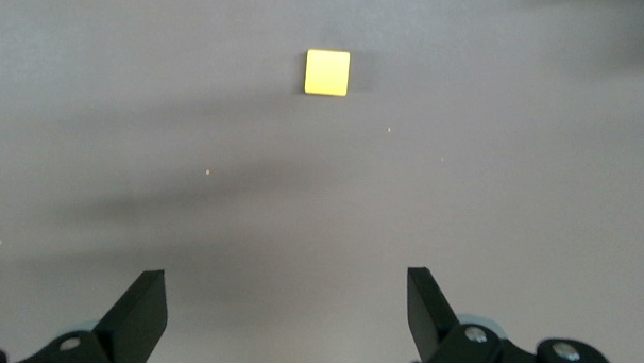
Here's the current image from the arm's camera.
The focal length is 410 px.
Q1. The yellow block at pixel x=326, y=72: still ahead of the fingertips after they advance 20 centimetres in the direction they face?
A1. Yes.

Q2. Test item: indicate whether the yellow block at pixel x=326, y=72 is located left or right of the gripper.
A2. Right.

